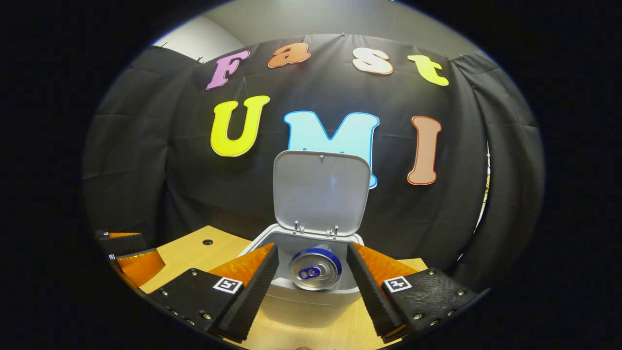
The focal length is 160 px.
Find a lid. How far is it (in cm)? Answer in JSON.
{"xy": [320, 183], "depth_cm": 28.3}
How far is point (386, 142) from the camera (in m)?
0.469
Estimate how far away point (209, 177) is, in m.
0.605
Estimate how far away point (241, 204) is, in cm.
60.0
